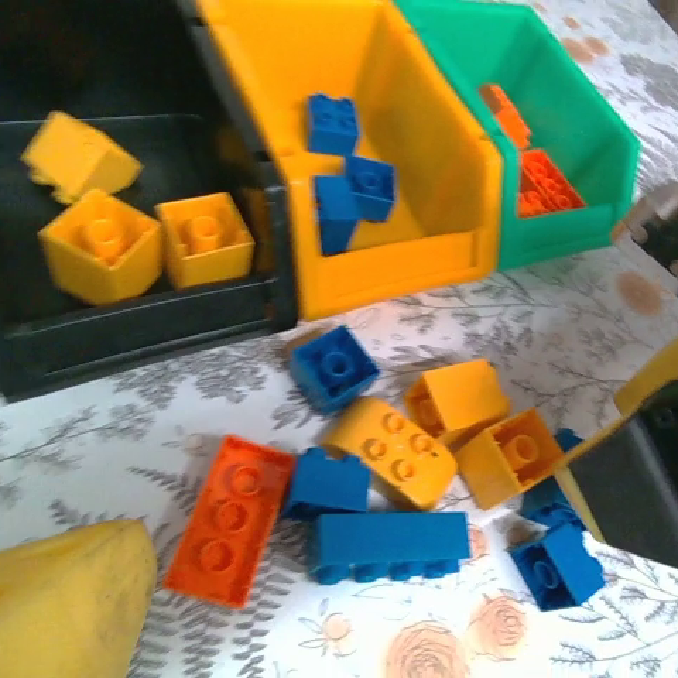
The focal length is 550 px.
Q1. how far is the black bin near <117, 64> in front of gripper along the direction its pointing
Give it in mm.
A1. 254 mm

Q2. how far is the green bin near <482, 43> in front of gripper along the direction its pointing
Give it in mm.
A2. 377 mm

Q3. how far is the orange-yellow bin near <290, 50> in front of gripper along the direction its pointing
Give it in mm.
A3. 299 mm

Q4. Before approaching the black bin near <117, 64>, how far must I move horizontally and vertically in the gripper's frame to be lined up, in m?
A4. 0.161 m left; 0.077 m up

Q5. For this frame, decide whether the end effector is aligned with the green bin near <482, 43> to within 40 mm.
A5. no

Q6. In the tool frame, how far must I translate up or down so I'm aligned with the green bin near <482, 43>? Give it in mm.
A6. 92 mm up

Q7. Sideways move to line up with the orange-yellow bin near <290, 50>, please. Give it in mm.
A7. 78 mm left

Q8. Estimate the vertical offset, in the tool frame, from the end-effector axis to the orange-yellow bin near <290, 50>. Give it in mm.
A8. 85 mm up

